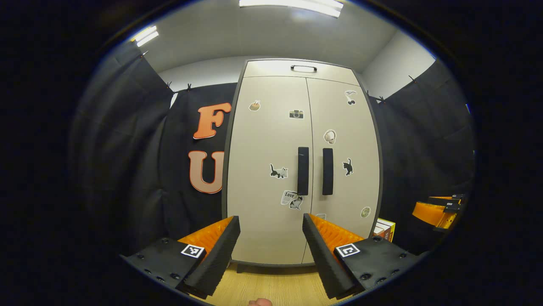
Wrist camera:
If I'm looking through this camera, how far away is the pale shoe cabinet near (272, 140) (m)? 0.390 m.
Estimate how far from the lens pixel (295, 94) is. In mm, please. 425 mm.
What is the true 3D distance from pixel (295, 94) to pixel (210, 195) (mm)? 828 mm.
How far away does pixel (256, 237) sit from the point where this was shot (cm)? 33.3 cm.
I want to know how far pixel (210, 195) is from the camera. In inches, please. 31.8 in.
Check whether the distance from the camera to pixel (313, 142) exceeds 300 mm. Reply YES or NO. YES.
